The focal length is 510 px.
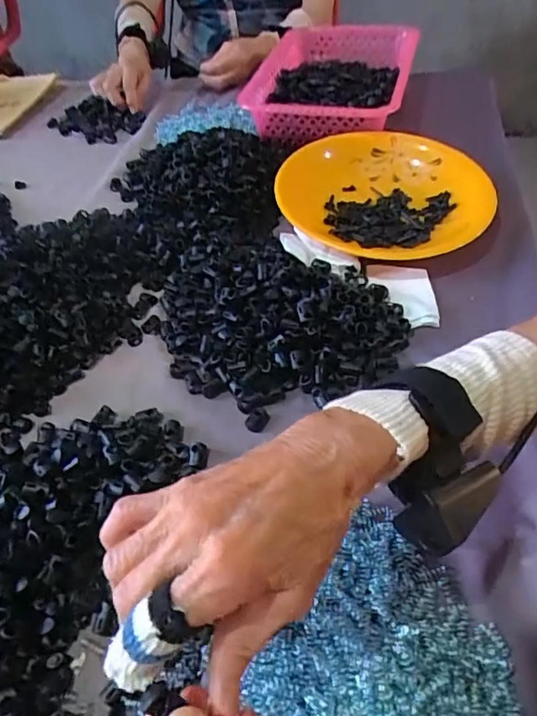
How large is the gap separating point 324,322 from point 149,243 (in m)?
0.24

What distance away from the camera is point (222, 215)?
59.3 centimetres

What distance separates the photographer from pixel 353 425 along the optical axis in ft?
0.83

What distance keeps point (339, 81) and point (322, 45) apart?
0.17 m

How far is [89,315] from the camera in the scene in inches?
19.79

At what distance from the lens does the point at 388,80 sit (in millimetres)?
751

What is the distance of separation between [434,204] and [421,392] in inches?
16.18

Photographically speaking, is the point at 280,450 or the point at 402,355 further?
the point at 402,355

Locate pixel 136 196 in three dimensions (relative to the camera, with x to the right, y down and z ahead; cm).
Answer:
(-17.5, -21.5, 67.4)

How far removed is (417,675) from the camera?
0.945 ft

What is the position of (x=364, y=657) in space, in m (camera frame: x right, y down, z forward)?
(0.056, 0.173, 0.292)

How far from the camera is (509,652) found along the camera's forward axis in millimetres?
306

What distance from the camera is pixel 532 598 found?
0.33 meters

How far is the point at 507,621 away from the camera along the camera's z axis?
32.2 cm

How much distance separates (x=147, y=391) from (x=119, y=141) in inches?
19.89

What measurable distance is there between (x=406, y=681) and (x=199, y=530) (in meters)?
0.17

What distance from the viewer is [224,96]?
85.6 cm

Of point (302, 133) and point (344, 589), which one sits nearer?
point (344, 589)

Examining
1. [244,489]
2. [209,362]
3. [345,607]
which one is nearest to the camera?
[244,489]

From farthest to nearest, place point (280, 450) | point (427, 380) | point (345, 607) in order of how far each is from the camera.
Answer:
point (345, 607) > point (427, 380) > point (280, 450)

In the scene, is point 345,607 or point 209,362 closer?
point 345,607

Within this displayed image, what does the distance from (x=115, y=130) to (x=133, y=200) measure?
0.22 meters

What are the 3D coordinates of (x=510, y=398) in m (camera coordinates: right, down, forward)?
(0.141, 0.024, 0.295)
